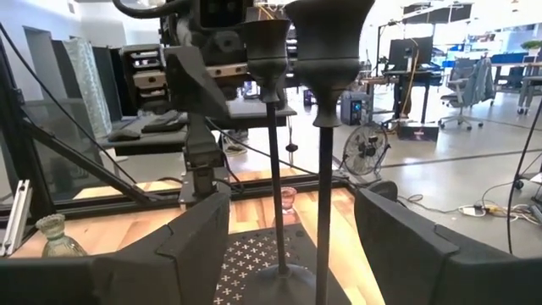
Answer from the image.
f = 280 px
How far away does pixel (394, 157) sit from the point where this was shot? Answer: 3.57m
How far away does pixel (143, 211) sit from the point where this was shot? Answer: 0.67m
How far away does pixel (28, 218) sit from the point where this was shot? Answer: 0.60m
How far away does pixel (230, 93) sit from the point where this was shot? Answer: 0.27m
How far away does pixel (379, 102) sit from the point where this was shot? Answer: 5.11m
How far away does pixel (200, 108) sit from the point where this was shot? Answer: 0.23m
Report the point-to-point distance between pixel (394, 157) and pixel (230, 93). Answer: 3.70m
